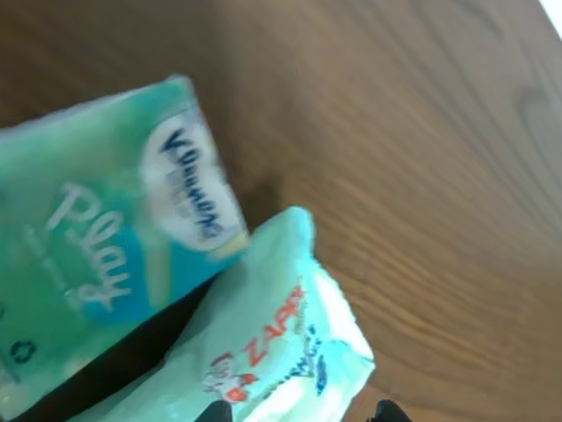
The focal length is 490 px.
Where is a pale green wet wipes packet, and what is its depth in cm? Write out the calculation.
Pixel: (54, 223)
Endpoints: (9, 129), (143, 320)
Size in the image = sqrt((143 - 9)**2 + (320 - 129)**2) = 233 px
Real size ~ 4.9 cm
Distance = focal length * real size / size in the image = 490 * 4.9 / 233 = 10.3 cm
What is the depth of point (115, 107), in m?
0.110
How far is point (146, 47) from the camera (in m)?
0.147
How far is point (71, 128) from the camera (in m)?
0.103
